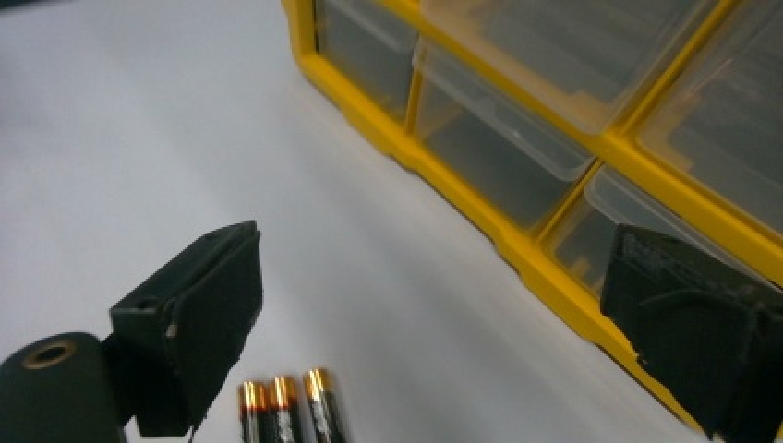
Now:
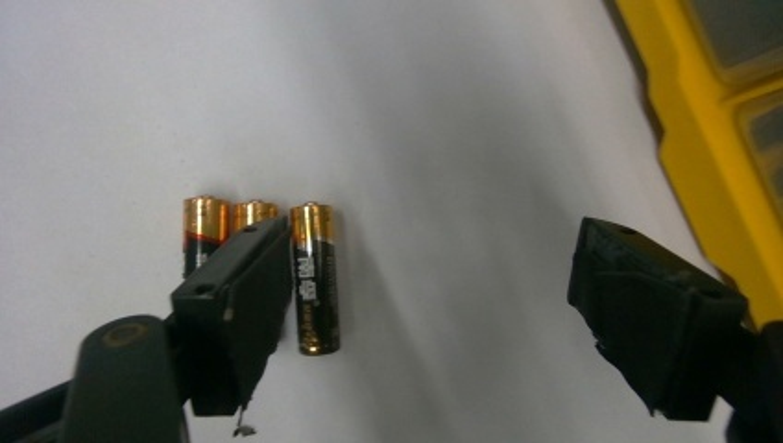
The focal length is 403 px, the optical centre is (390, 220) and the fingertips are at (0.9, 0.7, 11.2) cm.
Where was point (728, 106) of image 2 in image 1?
[537, 246]
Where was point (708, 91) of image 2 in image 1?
[523, 242]
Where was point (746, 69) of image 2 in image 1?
[537, 224]
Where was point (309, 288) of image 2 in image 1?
[322, 423]
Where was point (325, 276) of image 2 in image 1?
[331, 413]
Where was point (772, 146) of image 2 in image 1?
[577, 260]
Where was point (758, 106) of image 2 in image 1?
[551, 240]
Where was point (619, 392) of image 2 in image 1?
out of view
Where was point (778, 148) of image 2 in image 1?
[581, 260]
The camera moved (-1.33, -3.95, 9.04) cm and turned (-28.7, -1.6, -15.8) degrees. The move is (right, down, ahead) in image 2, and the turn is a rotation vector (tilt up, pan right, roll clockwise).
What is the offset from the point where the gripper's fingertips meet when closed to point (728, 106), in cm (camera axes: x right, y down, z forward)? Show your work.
Same point in image 1: (537, 246)
Lens distortion: small
Corrected for the turn = (537, 246) rotated by (28.7, 1.6, 15.8) degrees = (577, 81)
Parallax in x = 577 - 728 = -151 px
Pixels from centre = 577 - 390 = 187 px
Depth = (focal length * move right - pixels from centre * move ahead) / parallax = (403 * (-1.33) - 187 * 9.04) / (-151) = (-535.99 - 1690.48) / (-151) = -2226.47 / (-151) = 14.7 cm
Right of the camera = (x - centre x) * depth / focal length = (728 - 390) * 14.7 / 403 = 12.3 cm
Down from the camera = (y - centre y) * depth / focal length = (106 - 220) * 14.7 / 403 = -4.2 cm
From the fingertips = (right, down, depth) - fingertips = (12.3, -4.2, 14.7) - (0.9, 0.7, 11.2) = (11.4, -4.9, 3.5) cm
Between the fingers? no
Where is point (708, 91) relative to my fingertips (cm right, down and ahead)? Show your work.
Same point in image 1: (523, 242)
Lens distortion: small
Corrected for the turn = (523, 242) rotated by (28.7, 1.6, 15.8) degrees = (565, 72)
Parallax in x = 565 - 708 = -143 px
Pixels from centre = 565 - 390 = 175 px
Depth = (focal length * move right - pixels from centre * move ahead) / parallax = (403 * (-1.33) - 175 * 9.04) / (-143) = (-535.99 - 1582) / (-143) = -2117.99 / (-143) = 14.8 cm
Right of the camera = (x - centre x) * depth / focal length = (708 - 390) * 14.8 / 403 = 11.7 cm
Down from the camera = (y - centre y) * depth / focal length = (91 - 220) * 14.8 / 403 = -4.7 cm
From the fingertips = (right, down, depth) - fingertips = (11.7, -4.7, 14.8) - (0.9, 0.7, 11.2) = (10.8, -5.4, 3.6) cm
Between the fingers? no
